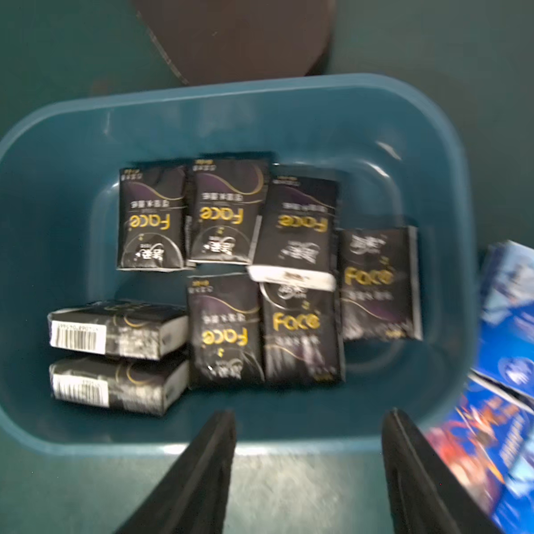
tcp to the stand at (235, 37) along the approach axis, how far
A rough figure will do.
Looks like 19 cm.

Do we move right or left to line up with the box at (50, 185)?
From what I can see, left.

Along the approach vector, what's the offset from the TCP to the box? A rough figure will do.
12 cm along the approach axis.

Need the vertical delta between the gripper's pointing axis and the box in gripper coordinates. A rough figure will do.
A correction of 5 cm up.

